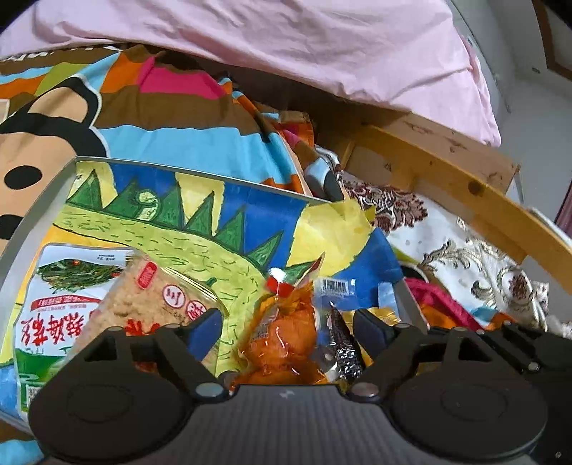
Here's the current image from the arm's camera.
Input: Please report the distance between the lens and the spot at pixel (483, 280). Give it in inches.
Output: around 10.7 inches
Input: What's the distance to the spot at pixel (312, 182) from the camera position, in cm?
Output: around 38.8 centimeters
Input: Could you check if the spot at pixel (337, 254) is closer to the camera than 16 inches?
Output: yes
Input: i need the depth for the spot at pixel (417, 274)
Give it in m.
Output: around 0.291 meters
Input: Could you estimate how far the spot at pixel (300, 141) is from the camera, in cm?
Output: around 46.3 centimeters
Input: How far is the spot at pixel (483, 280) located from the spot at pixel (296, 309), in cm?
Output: around 26.1 centimeters
